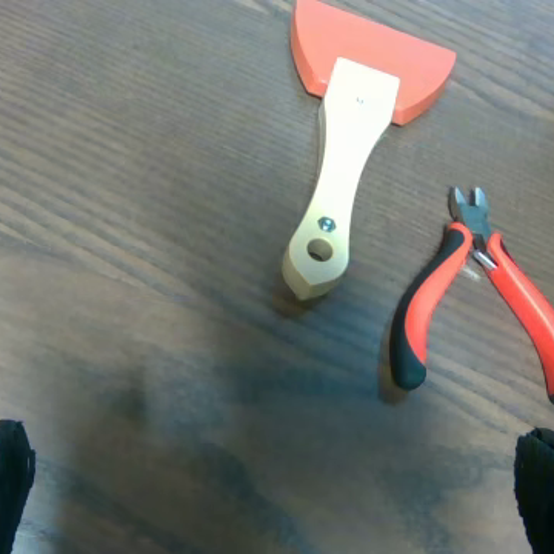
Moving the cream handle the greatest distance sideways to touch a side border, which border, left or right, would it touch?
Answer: Left
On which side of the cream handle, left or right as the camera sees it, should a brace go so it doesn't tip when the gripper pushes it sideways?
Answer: Right
